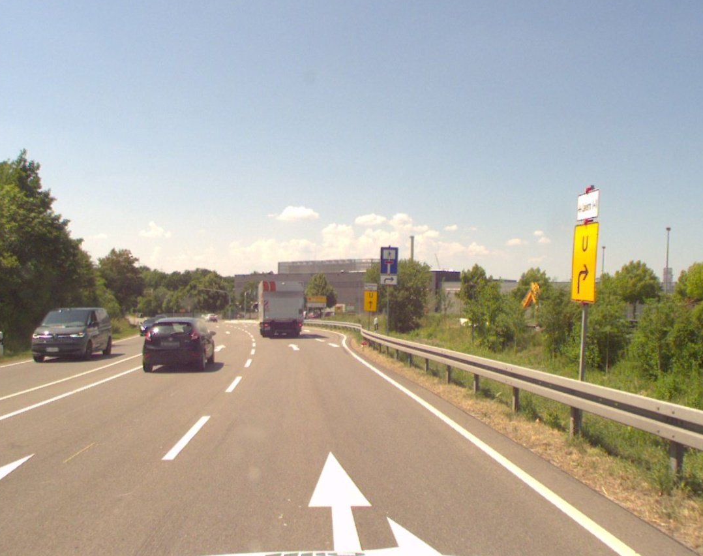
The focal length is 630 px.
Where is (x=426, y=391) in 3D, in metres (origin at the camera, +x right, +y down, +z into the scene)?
(1.37, 2.15, 12.02)

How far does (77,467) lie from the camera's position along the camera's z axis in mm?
6120

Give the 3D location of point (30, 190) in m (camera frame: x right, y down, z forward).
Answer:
(-16.82, -4.45, 32.03)

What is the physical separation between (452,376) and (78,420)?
804 cm

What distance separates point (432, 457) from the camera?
6593mm

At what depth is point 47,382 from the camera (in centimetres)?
1439

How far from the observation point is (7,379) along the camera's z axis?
1558cm

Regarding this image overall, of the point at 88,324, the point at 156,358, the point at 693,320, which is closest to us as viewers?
the point at 156,358

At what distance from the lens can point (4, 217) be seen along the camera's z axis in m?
33.0

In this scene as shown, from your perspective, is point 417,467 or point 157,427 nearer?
point 417,467

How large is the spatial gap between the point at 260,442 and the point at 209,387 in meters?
5.75

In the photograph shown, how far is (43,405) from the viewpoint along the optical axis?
10595 millimetres

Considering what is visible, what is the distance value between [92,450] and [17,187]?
2969 cm

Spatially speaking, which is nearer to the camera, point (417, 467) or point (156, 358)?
point (417, 467)

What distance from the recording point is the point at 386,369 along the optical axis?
56.1 feet

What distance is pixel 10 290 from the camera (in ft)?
102

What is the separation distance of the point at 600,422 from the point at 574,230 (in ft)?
7.99

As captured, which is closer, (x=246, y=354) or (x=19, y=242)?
(x=246, y=354)

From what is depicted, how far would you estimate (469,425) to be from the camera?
8.57 metres

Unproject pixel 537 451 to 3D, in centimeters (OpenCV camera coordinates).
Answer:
(198, 187, 697)

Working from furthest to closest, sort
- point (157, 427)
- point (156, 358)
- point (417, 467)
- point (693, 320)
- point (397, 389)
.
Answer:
1. point (693, 320)
2. point (156, 358)
3. point (397, 389)
4. point (157, 427)
5. point (417, 467)

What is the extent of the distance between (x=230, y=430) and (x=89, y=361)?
50.7ft

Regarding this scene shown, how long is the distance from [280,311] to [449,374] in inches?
1003
